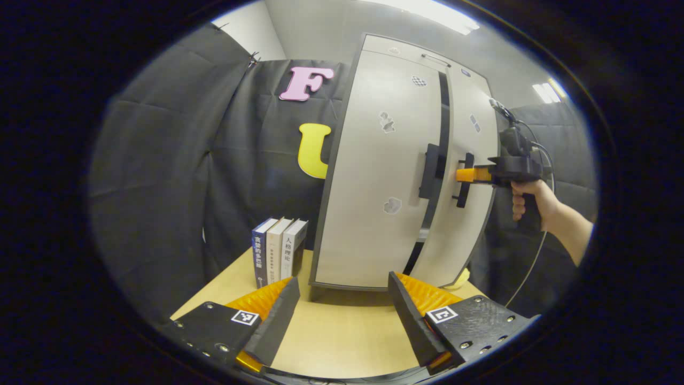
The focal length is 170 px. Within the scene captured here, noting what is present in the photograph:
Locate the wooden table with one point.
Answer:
[342, 331]

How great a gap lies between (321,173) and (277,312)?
78.2 centimetres

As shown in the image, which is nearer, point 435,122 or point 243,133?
point 435,122

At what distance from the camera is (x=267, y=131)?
2.598 ft

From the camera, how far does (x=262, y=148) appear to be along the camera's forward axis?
80.0 cm

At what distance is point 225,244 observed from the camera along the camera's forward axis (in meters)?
0.821

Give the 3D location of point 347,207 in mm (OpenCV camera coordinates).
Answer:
(15, 36, 408)

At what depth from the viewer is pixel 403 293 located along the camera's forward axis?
0.102 metres

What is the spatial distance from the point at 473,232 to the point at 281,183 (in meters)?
0.862

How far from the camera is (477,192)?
1.217 feet

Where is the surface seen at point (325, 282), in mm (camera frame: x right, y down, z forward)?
(-46, 303, 453)

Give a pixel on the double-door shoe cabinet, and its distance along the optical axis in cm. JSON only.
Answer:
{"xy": [385, 176], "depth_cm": 39.6}

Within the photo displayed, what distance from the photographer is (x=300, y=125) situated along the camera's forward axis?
805mm

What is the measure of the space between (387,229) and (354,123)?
0.309 meters

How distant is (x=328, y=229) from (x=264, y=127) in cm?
73.3

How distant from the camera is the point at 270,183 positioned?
2.727 feet

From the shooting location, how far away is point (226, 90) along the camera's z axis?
0.616 metres

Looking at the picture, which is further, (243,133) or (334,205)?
(243,133)

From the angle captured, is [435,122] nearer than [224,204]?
Yes
